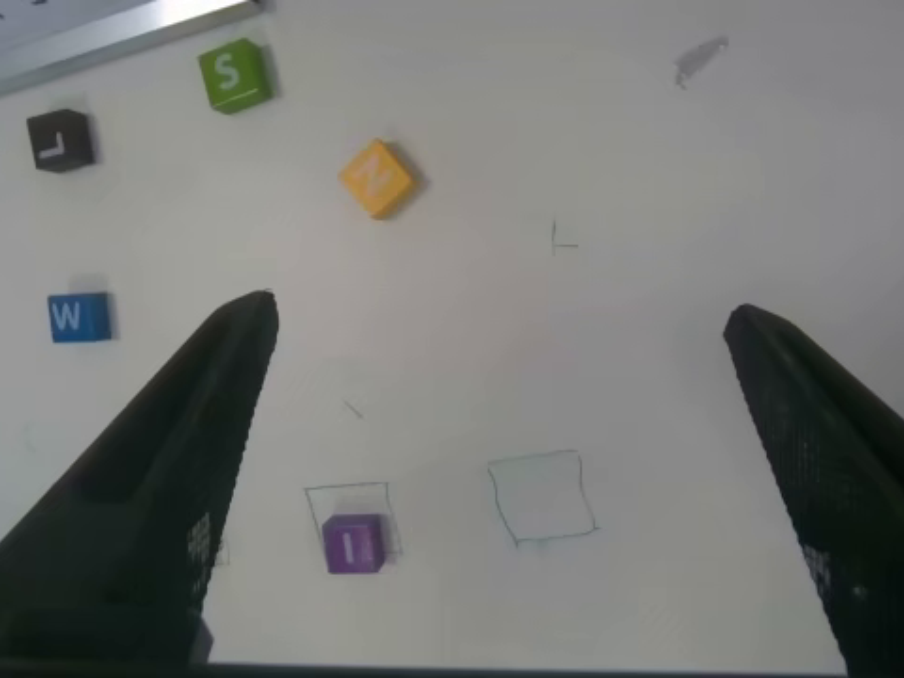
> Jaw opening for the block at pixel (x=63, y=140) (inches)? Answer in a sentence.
The width across the block at pixel (x=63, y=140) works out to 1.3 inches.
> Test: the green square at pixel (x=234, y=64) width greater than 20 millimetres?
yes
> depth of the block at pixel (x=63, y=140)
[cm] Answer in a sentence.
Measured from the camera, the block at pixel (x=63, y=140) is 34.8 centimetres away.
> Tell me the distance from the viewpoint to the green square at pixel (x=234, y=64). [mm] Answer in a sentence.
From the viewpoint of this photo, the green square at pixel (x=234, y=64) is 321 millimetres away.
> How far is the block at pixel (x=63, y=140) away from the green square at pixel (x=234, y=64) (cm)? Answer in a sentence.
In the real scene, the block at pixel (x=63, y=140) and the green square at pixel (x=234, y=64) are separated by 11.6 centimetres, point to point.
